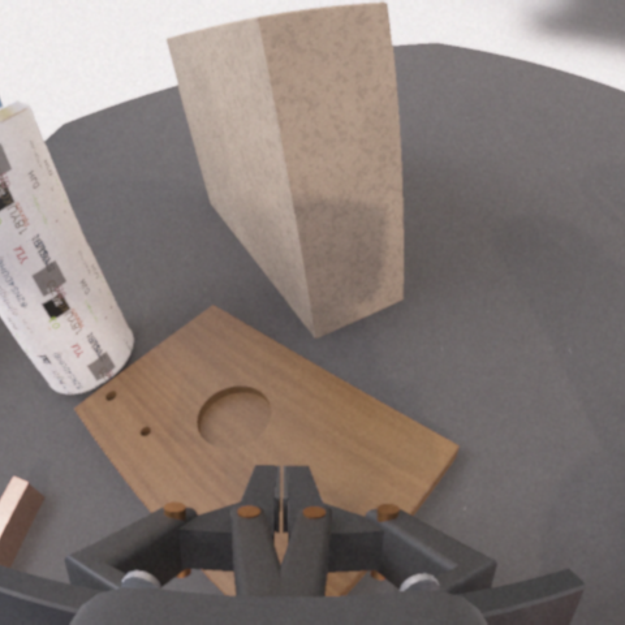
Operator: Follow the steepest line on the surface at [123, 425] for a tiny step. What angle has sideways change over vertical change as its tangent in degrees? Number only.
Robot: 90
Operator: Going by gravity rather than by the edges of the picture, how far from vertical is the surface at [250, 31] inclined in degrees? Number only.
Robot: 0
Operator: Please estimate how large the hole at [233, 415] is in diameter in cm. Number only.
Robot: 3.0
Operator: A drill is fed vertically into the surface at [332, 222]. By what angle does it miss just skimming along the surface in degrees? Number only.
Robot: 0
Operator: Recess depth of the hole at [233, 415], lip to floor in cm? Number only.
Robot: 0.4
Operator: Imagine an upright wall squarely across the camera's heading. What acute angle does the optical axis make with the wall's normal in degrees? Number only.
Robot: 41
